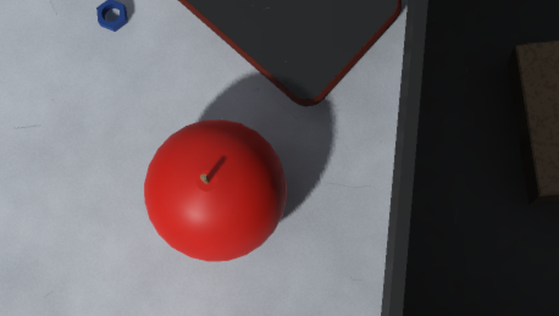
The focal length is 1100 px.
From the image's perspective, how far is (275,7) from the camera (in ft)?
1.683

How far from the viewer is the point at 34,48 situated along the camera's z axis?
1.729 ft

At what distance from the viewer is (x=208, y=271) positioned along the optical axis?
0.503 meters

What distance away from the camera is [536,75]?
1.539 ft

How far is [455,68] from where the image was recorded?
50.7cm

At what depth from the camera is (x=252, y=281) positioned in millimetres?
501

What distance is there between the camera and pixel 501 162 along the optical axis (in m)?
0.498
